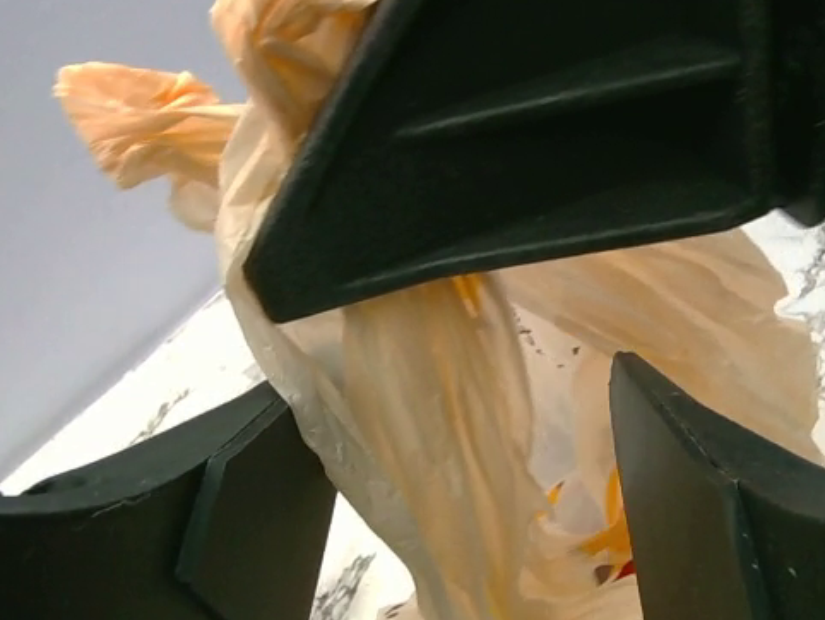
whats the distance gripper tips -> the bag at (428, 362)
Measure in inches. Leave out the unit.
1.2
